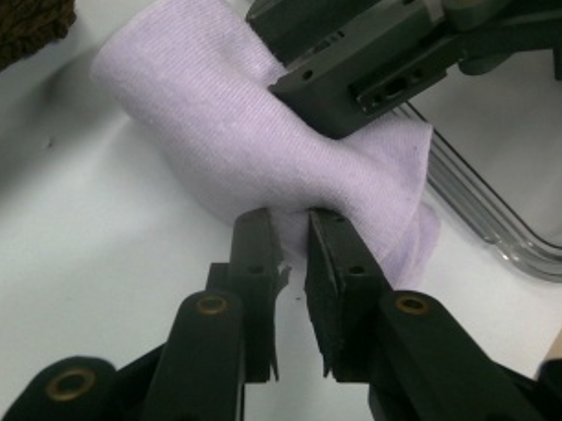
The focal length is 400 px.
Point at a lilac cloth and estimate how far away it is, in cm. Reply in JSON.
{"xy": [267, 135], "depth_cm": 9.1}
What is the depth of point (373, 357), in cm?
7.0
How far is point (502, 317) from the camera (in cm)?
13.6
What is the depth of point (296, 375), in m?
0.116
